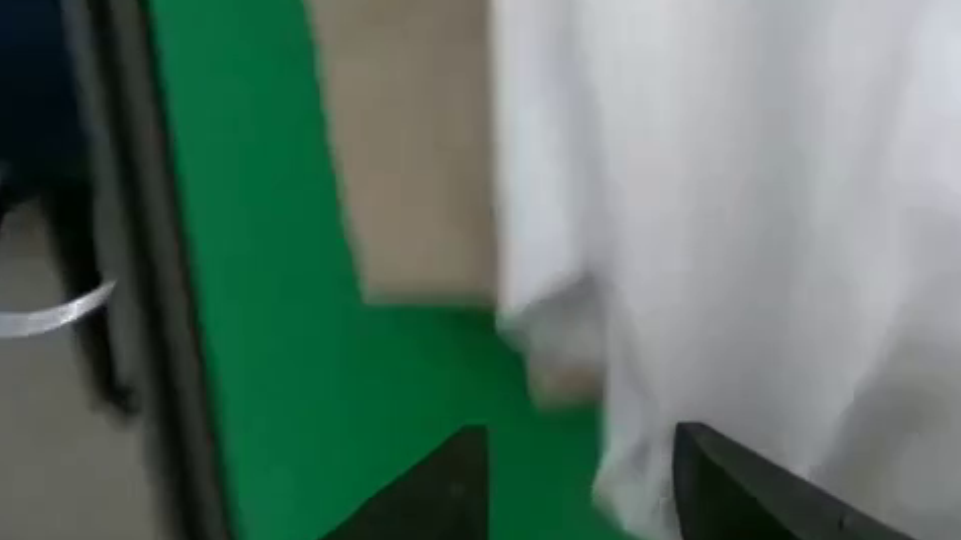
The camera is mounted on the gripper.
Operator: sideways move needed to align with the white cloth located at (838, 170)? Reply in plain English.
Robot: 51 millimetres to the right.
Operator: Along the gripper's forward direction, how far do the fingertips have left to the white cloth located at (838, 170)? Reply in plain English.
Robot: Looks like 37 millimetres.
Operator: How much should the hand move up or down, in its own frame, to line up with the white cloth located at (838, 170)? Reply in plain English.
Robot: About 43 millimetres up.
